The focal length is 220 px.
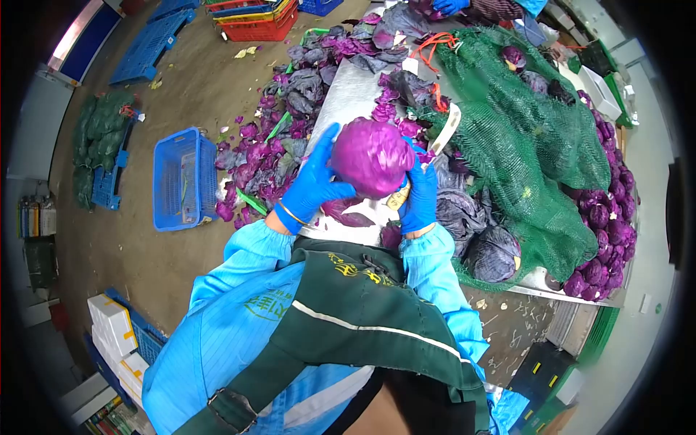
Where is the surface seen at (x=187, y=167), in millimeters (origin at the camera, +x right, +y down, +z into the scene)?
(-1163, -347, 1309)

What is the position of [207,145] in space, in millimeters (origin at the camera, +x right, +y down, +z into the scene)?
(-872, -437, 1170)

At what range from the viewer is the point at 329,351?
0.154m

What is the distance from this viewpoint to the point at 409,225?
1.132ft

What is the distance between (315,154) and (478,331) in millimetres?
395

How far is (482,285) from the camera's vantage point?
474 millimetres

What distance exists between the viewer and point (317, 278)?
243mm

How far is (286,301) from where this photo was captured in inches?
7.74

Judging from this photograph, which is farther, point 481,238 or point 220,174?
point 220,174

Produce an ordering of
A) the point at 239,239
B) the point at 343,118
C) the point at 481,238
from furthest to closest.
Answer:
1. the point at 343,118
2. the point at 481,238
3. the point at 239,239

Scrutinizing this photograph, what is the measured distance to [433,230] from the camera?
0.334 meters

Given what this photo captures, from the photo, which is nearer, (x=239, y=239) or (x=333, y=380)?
(x=333, y=380)

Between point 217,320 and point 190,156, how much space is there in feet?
5.430

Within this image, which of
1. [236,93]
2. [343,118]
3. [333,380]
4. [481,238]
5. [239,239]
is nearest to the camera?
[333,380]

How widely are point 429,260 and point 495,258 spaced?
0.253 metres

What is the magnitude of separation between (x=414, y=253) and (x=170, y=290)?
200.1 cm

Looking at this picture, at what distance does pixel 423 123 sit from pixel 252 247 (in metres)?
0.512

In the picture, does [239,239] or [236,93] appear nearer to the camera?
[239,239]

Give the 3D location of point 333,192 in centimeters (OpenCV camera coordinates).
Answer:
(-1.6, -2.9, 29.6)

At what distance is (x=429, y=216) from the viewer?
12.93 inches

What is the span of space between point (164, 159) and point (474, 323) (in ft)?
5.417

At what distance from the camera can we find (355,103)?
0.560 meters

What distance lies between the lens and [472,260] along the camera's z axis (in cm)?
48.7
